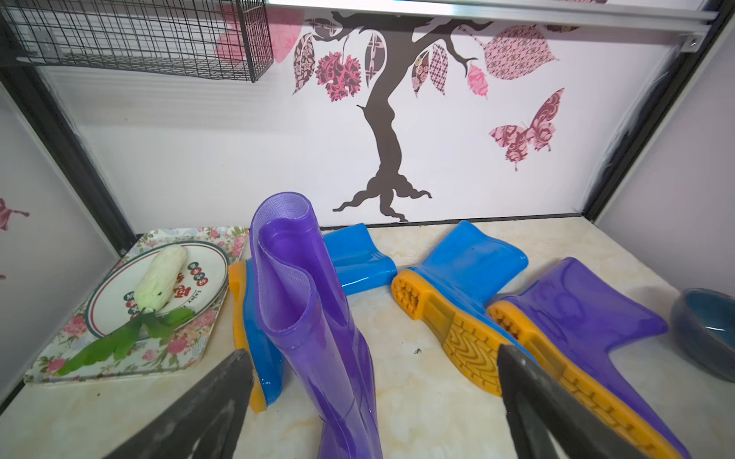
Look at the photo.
Compute the lateral displacement of the purple boot at (570,319) from the center of the fingertips.
A) left by 315mm B) right by 315mm
Answer: B) right by 315mm
how far ahead along the gripper direction is the purple boot at (570,319)
A) 697mm B) 400mm C) 230mm
Answer: C) 230mm
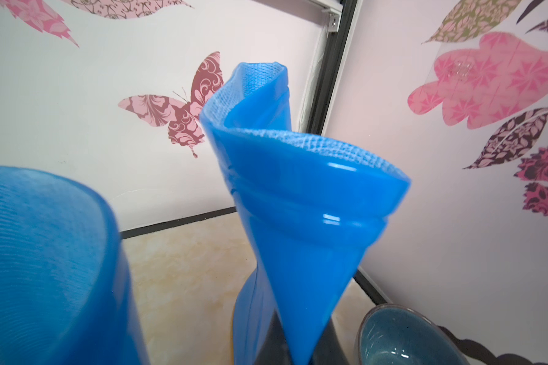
Compute the lateral displacement of the grey-blue bowl at (399,337) from the center of the fingertips.
A) right by 142mm B) left by 142mm
Answer: A) right by 142mm
how far ahead along the gripper direction is the grey-blue bowl at (399,337)
A) 318mm B) 580mm C) 174mm D) 96mm
Answer: D) 96mm
